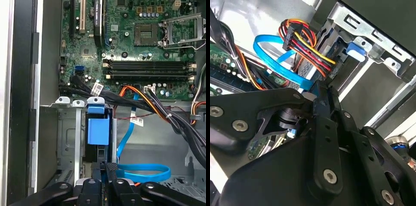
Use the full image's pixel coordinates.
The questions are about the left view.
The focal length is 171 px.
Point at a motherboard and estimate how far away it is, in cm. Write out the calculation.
Position in the image: (136, 42)
Edges: (61, 48), (194, 50)
Size in the image = √((194 - 61)² + (50 - 48)²) = 133 px
Real size ≈ 24.0 cm
Distance = focal length · real size / size in the image = 171 · 24.0 / 133 = 30.9 cm
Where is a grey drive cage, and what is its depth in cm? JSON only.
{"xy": [67, 141], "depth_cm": 33.0}
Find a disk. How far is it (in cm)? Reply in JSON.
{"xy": [98, 129], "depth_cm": 17.1}
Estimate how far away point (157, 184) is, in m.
0.11
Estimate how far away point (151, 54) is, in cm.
30.1
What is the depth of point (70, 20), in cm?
31.7
